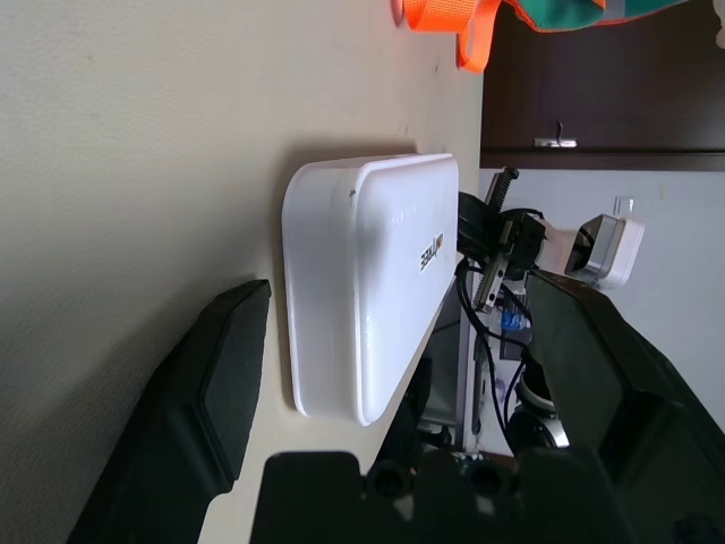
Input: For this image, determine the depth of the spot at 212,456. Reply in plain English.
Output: Looking through the camera, the spot at 212,456 is about 83 mm away.
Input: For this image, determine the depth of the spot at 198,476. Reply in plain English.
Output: Looking through the camera, the spot at 198,476 is about 82 mm away.
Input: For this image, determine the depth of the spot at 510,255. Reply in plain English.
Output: Looking through the camera, the spot at 510,255 is about 356 mm away.
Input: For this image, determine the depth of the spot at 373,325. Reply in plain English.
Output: Looking through the camera, the spot at 373,325 is about 148 mm away.
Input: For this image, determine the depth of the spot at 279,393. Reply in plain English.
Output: Looking through the camera, the spot at 279,393 is about 158 mm away.
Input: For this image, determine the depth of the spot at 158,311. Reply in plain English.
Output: Looking through the camera, the spot at 158,311 is about 100 mm away.
